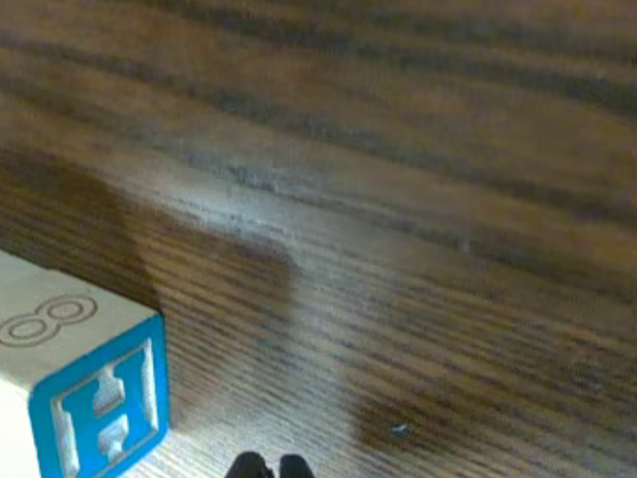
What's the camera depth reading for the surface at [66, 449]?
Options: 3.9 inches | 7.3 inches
3.9 inches
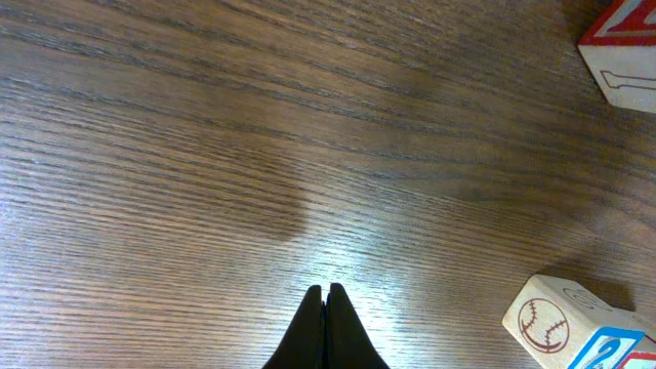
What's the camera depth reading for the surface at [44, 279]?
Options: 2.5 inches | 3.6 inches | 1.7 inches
3.6 inches
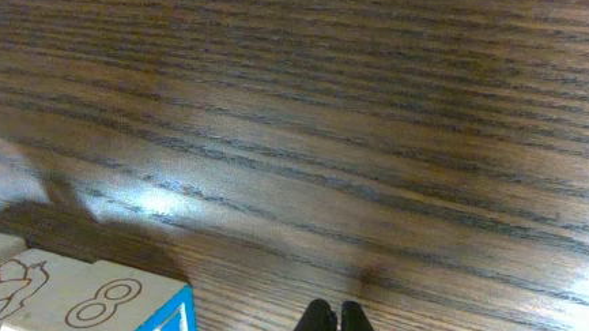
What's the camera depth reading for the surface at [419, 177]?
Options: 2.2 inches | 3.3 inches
3.3 inches
